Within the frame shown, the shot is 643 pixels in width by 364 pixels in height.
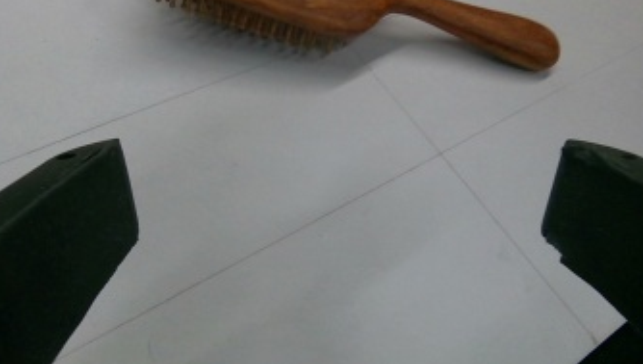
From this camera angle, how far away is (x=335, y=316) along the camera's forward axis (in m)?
0.169

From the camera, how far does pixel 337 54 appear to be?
240 mm

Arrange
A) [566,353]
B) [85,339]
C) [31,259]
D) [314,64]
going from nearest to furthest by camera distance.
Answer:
[31,259] → [85,339] → [566,353] → [314,64]

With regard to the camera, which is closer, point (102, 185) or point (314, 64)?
point (102, 185)

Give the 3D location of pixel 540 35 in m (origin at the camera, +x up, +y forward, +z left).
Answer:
(0.083, 0.242, -0.124)

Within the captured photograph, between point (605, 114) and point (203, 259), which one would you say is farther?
point (605, 114)

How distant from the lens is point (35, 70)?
208 millimetres

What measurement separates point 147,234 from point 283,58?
120 millimetres

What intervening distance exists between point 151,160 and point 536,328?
0.610ft

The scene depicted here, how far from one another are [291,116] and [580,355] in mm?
168

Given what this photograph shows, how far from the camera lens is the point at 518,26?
0.240 m

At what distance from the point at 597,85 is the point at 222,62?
0.723ft

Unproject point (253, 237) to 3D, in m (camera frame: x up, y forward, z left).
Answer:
(-0.024, 0.181, 0.030)

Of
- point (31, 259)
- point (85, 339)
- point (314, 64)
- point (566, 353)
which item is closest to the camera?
point (31, 259)

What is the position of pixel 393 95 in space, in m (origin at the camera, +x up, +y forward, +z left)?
(0.047, 0.231, -0.039)

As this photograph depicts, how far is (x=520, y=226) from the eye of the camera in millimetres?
202

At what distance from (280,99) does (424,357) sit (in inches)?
5.52

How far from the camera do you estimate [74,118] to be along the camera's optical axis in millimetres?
198

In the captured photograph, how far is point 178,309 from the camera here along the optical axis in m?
0.162

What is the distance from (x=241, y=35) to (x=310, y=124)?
2.81 inches

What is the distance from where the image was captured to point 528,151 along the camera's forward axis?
0.735 ft

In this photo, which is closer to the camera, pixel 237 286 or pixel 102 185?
pixel 102 185

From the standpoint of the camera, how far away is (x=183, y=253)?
17.3cm
